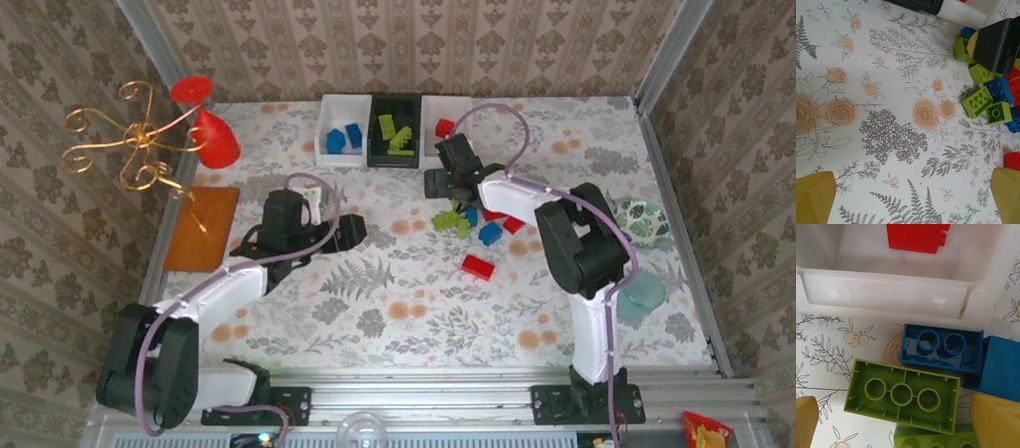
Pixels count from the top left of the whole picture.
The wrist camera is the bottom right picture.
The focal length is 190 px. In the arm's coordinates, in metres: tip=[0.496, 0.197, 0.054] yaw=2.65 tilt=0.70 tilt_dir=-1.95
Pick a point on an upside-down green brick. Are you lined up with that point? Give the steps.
Upside-down green brick: at (902, 393)
Spot straight below the gripper: (896, 401)
Error right in the picture ≈ 0.003 m
Error up in the picture ≈ 0.004 m
Picture right, in the arm's axes = (cos(yaw), sin(yaw)) = (cos(2.65), sin(2.65)) = (-0.882, 0.472)
Picture up, in the arm's axes = (-sin(yaw), cos(yaw)) = (-0.472, -0.882)
Move = error right × picture right + error up × picture up = 0.003 × (-0.882, 0.472) + 0.004 × (-0.472, -0.882) = (-0.005, -0.002) m
Goal = tip + move = (0.496, 0.197) + (-0.005, -0.002) = (0.491, 0.195) m
Distance to move = √((-0.005)² + (-0.002)²) = 0.005 m
Lined up (within 0.02 m)? 0.005 < 0.02, so yes
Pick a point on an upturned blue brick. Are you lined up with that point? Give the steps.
Upturned blue brick: at (942, 349)
Spot straight below the gripper: (896, 401)
Error right in the picture ≈ 0.028 m
Error up in the picture ≈ 0.030 m
Picture right, in the arm's axes = (cos(yaw), sin(yaw)) = (cos(2.65), sin(2.65)) = (-0.882, 0.472)
Picture up, in the arm's axes = (-sin(yaw), cos(yaw)) = (-0.472, -0.882)
Move = error right × picture right + error up × picture up = 0.028 × (-0.882, 0.472) + 0.030 × (-0.472, -0.882) = (-0.039, -0.013) m
Goal = tip + move = (0.496, 0.197) + (-0.039, -0.013) = (0.457, 0.184) m
Distance to move = √((-0.039)² + (-0.013)²) = 0.041 m
Lined up (within 0.02 m)? 0.041 ≥ 0.02, so no
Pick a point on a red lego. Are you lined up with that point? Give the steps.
Red lego: at (918, 235)
Spot straight below the gripper: (896, 401)
Error right in the picture ≈ 0.018 m
Error up in the picture ≈ 0.110 m
Picture right, in the arm's axes = (cos(yaw), sin(yaw)) = (cos(2.65), sin(2.65)) = (-0.882, 0.472)
Picture up, in the arm's axes = (-sin(yaw), cos(yaw)) = (-0.472, -0.882)
Move = error right × picture right + error up × picture up = 0.018 × (-0.882, 0.472) + 0.110 × (-0.472, -0.882) = (-0.068, -0.089) m
Goal = tip + move = (0.496, 0.197) + (-0.068, -0.089) = (0.428, 0.108) m
Distance to move = √((-0.068)² + (-0.089)²) = 0.112 m
Lined up (within 0.02 m)? 0.112 ≥ 0.02, so no
